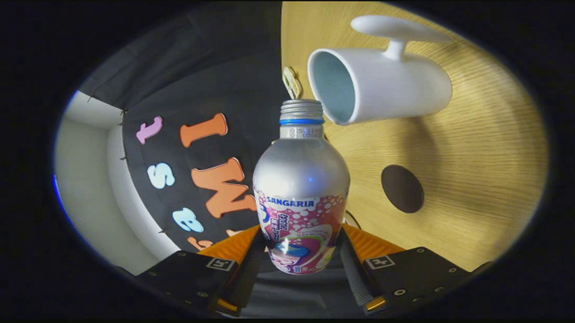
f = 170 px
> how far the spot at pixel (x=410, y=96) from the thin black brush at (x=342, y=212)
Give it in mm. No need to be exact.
can't see any thin black brush
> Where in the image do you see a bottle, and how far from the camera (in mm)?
(x=302, y=181), 90 millimetres
